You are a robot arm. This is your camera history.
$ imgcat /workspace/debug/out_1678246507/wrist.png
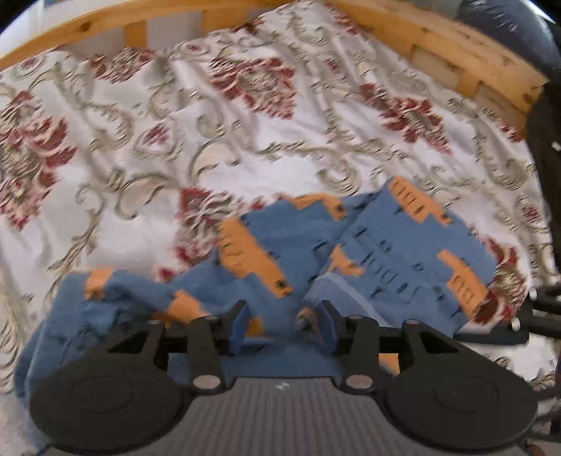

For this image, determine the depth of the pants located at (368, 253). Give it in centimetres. It's 22.1 centimeters away.
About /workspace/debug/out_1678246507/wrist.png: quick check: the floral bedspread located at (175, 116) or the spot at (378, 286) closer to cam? Going with the spot at (378, 286).
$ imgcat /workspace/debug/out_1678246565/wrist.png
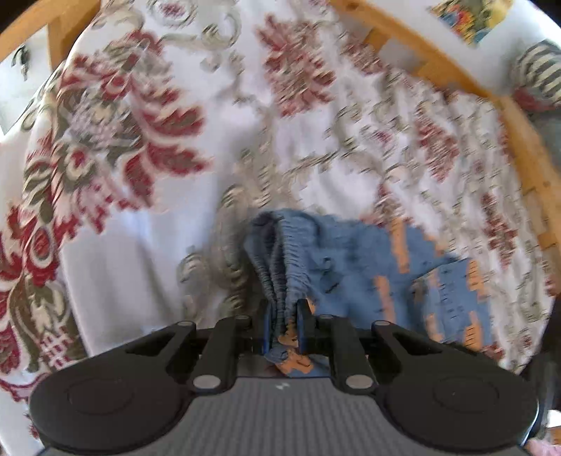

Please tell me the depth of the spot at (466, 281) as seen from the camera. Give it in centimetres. Estimated at 34.8 centimeters.
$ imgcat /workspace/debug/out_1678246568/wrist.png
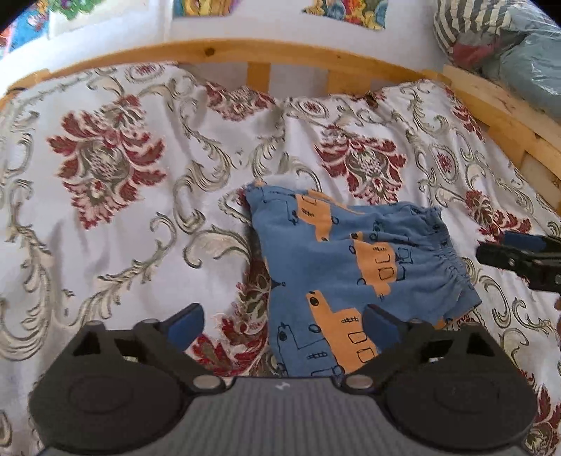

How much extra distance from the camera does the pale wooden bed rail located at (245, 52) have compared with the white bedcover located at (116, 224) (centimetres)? By about 19.5 centimeters.
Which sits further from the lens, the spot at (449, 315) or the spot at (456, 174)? The spot at (456, 174), I'd say.
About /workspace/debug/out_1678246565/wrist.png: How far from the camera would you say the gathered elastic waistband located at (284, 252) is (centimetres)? The depth is 15.3 centimeters.
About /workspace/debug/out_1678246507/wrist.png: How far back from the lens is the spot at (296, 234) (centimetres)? Estimated at 22.7 centimeters.
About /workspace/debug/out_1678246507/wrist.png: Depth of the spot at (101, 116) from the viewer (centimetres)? 26.0 centimeters, roughly.
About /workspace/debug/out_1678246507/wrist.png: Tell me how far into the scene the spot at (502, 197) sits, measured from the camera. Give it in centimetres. The depth is 32.4 centimeters.
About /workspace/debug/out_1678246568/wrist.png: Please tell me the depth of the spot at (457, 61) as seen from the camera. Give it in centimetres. Depth: 48.2 centimeters.
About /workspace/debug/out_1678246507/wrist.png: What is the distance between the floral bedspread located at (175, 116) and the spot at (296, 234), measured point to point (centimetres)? Around 20.2 centimeters.
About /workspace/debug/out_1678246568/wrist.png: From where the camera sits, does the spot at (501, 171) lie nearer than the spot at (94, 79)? no
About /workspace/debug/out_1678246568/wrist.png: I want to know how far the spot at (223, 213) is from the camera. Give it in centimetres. 26.5 centimeters, roughly.
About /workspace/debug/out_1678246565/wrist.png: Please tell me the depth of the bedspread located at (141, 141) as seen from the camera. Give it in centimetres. About 14.1 centimeters.
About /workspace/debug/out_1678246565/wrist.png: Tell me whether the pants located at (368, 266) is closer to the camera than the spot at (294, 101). yes
